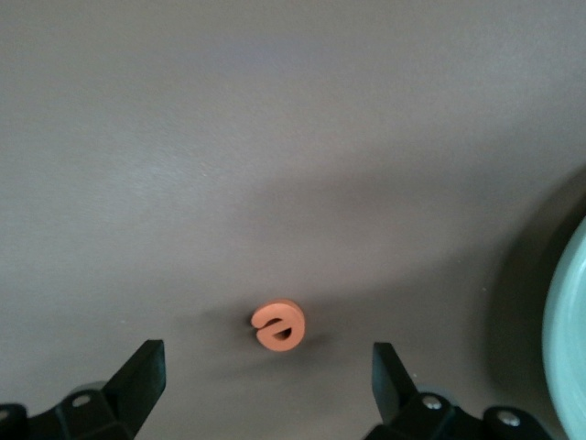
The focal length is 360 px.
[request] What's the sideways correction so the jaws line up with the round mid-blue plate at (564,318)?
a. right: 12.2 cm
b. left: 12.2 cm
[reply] a.
